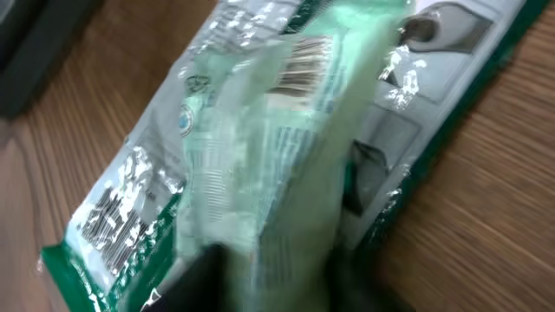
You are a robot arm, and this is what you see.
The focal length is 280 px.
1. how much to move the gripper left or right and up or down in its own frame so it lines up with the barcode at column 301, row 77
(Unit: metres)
The gripper should go 0.007 m to the right and 0.058 m up.
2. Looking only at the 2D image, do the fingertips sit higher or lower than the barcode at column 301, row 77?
In the 2D image, the fingertips appear lower than the barcode at column 301, row 77.
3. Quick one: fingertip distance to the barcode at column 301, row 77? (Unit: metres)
0.059 m, roughly.
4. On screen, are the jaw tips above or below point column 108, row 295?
In the photo, the jaw tips are above point column 108, row 295.
